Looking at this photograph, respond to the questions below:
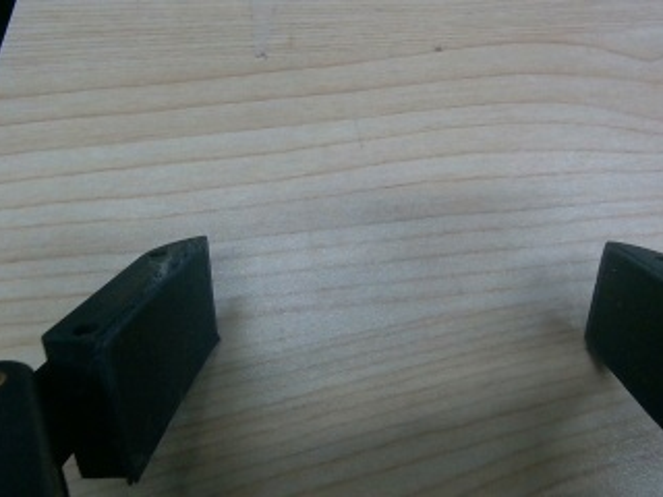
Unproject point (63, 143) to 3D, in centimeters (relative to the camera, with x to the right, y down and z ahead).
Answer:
(-7.5, -2.9, 13.1)

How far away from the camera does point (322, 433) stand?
0.305ft

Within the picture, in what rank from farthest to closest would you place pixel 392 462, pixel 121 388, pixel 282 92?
pixel 282 92 > pixel 392 462 > pixel 121 388

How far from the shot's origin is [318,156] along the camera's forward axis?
12.4 centimetres

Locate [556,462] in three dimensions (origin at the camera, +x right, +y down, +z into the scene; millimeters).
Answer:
(45, 43, 87)

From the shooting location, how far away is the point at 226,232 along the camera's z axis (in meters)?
0.12

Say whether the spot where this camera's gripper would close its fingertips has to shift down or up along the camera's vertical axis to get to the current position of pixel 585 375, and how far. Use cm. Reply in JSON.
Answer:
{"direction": "down", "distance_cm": 2.0}

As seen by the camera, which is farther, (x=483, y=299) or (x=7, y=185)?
(x=7, y=185)

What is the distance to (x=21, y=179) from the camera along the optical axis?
0.414ft

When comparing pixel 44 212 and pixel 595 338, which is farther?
pixel 44 212

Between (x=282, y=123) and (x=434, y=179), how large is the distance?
1.82 inches

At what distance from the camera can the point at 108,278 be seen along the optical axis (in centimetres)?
11.2

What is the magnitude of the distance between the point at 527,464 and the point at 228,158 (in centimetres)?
10.3

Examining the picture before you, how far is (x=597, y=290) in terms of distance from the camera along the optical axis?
8.4 cm

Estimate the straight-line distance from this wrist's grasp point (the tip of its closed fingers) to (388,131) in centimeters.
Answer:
4.3

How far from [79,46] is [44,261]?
7.7 cm

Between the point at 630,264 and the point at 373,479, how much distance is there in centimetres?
6.3

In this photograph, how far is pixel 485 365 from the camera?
0.318ft

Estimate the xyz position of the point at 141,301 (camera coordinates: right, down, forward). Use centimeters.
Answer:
(-2.8, 0.8, 6.8)

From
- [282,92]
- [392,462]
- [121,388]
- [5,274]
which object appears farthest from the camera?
[282,92]

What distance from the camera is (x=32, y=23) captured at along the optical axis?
15.5cm

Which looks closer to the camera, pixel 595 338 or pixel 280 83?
pixel 595 338

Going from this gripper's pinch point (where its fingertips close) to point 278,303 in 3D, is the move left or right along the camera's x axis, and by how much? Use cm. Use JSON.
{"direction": "left", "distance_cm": 2.9}

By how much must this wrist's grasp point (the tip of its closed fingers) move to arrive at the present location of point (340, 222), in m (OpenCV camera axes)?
(-0.014, -0.014, 0.002)

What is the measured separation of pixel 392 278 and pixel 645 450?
63 mm

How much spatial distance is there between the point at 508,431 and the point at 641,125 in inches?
3.76

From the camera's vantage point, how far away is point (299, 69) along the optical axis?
0.458ft
